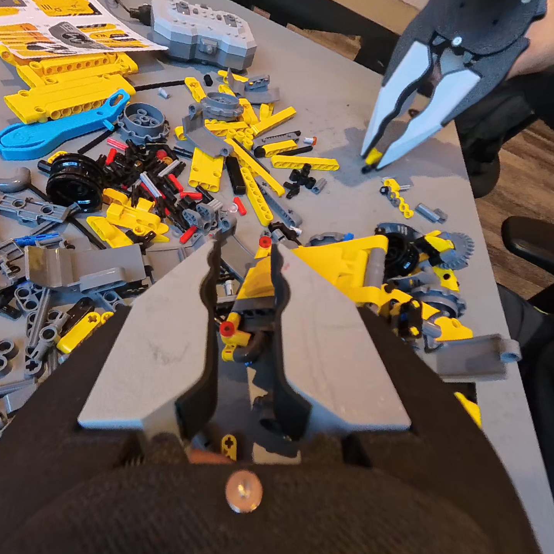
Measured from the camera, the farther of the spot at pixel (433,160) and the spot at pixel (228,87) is the spot at pixel (433,160).
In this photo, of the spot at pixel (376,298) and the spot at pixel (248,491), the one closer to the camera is the spot at pixel (248,491).
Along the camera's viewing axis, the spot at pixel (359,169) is 33 centimeters out.
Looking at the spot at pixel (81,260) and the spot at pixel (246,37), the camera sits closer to the spot at pixel (81,260).
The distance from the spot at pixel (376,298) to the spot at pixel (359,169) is 24 centimeters.
